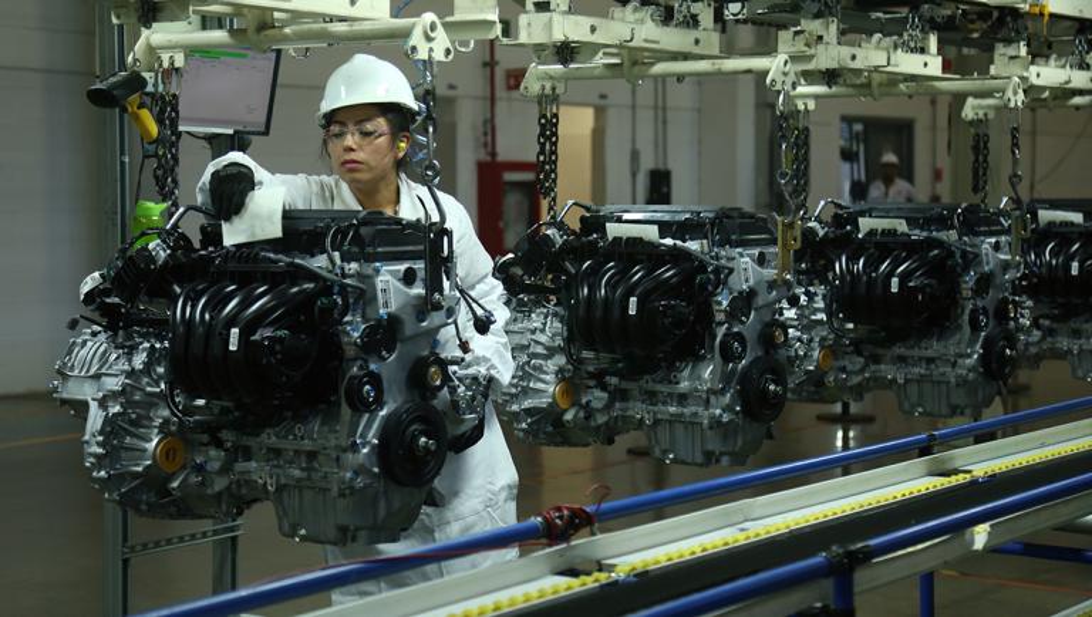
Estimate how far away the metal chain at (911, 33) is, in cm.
753.1
